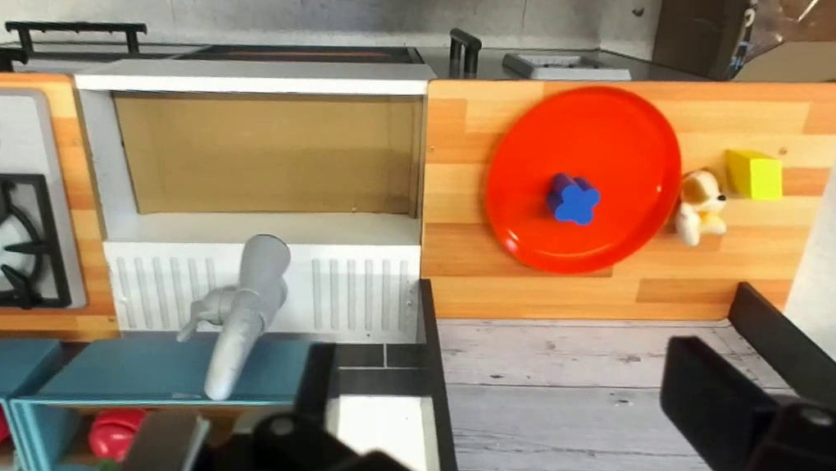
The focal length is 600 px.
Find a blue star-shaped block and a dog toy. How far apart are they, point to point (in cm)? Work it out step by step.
Blue star-shaped block: pixel (574, 201), depth ≈ 55.1 cm
Dog toy: pixel (699, 205), depth ≈ 57.8 cm
Offset in the image plane ≈ 12.8 cm
Depth offset = 57.8 - 55.1 = 2.7 cm
Total distance = √(offset in the image plane² + depth offset²) = √(12.8² + 2.7²) = 13.1 cm
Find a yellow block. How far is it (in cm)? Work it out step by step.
Position in the image: (754, 173)
Edges: (753, 150), (753, 199)
Span in pixels = 199 - 150 = 49 px
True span ≈ 4.6 cm
Distance = focal length × true span / span in pixels = 600 × 4.6 / 49 = 56.3 cm
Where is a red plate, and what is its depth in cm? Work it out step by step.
Position in the image: (615, 148)
Edges: (503, 246), (662, 114)
Span in pixels = √((662 - 503)² + (246 - 114)²) = 207 px
True span ≈ 18.5 cm
Distance = focal length × true span / span in pixels = 600 × 18.5 / 207 = 53.6 cm
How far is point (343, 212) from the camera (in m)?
0.703
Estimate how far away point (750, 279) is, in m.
0.640
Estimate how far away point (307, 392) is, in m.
0.128
